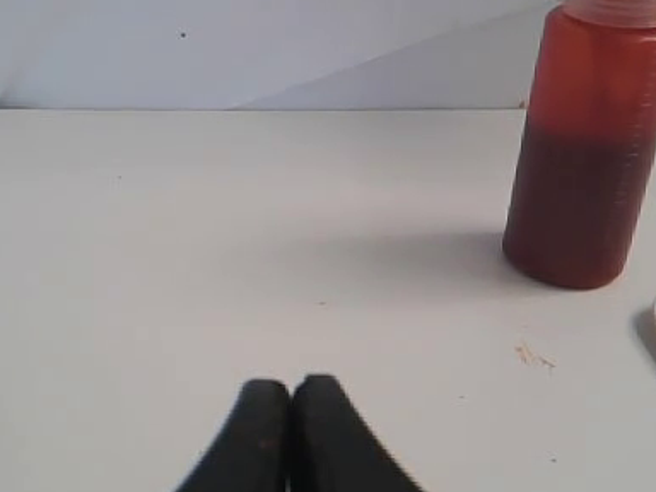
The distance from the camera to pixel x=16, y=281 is 46.4 cm.
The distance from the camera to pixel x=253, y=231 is 52.4 cm.
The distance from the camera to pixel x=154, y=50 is 64.1 cm.
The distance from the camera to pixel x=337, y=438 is 9.9 cm.
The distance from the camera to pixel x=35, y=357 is 41.0 cm.
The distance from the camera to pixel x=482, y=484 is 35.9 cm.
